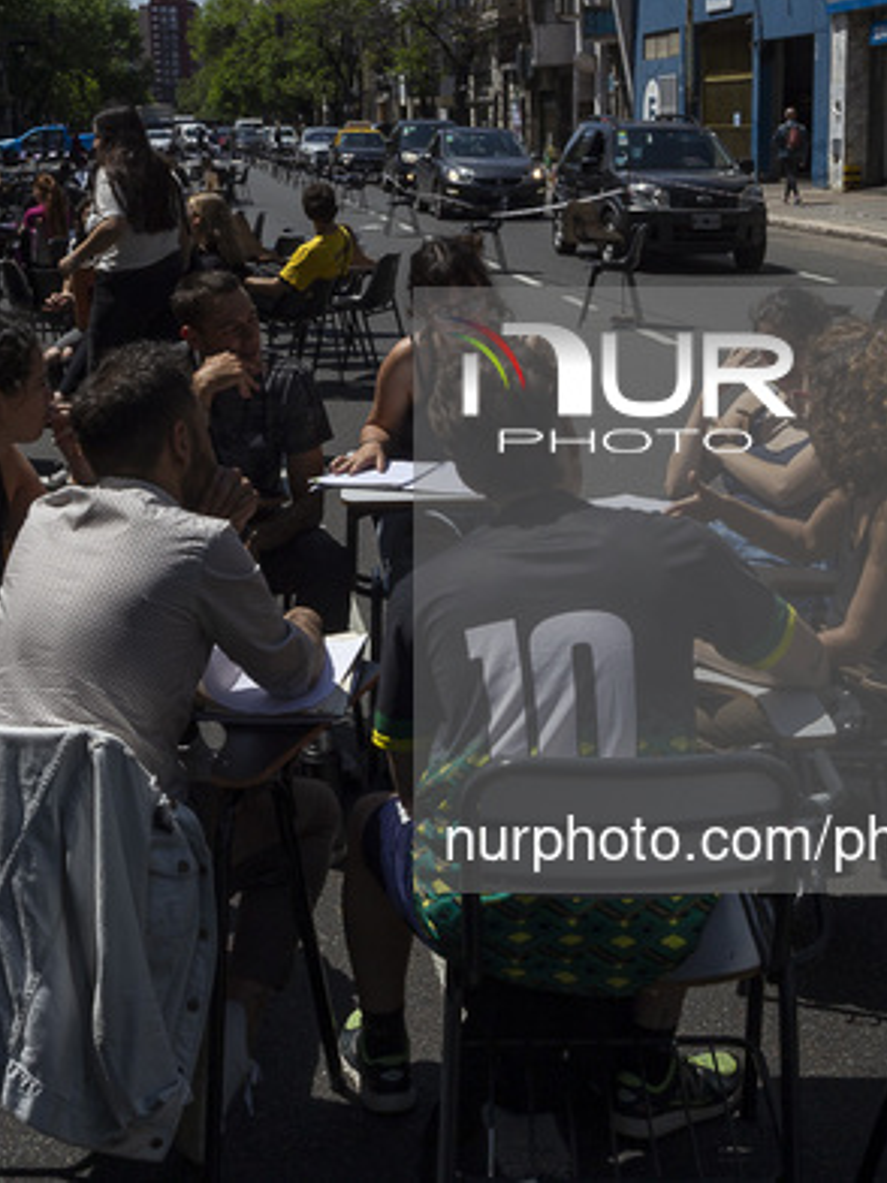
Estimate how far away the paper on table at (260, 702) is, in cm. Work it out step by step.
Endpoints: (200, 680), (356, 673)
Real span ≈ 32.0 cm
Span in the image = √((356 - 200)² + (680 - 673)²) = 156 px
Focal length ≈ 1780 px
Distance from the camera = focal length × real span / span in the image = 1780 × 32.0 / 156 = 365.1 cm
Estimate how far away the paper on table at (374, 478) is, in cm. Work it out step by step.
Endpoints: (317, 477), (423, 477)
Real span ≈ 32.8 cm
Span in the image = 423 - 317 = 106 px
Distance from the camera = focal length × real span / span in the image = 1780 × 32.8 / 106 = 550.8 cm
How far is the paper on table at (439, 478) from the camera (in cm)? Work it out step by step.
Endpoints: (406, 488), (481, 497)
Real span ≈ 22.9 cm
Span in the image = √((481 - 406)² + (497 - 488)²) = 76 px
Distance from the camera = focal length × real span / span in the image = 1780 × 22.9 / 76 = 536.3 cm
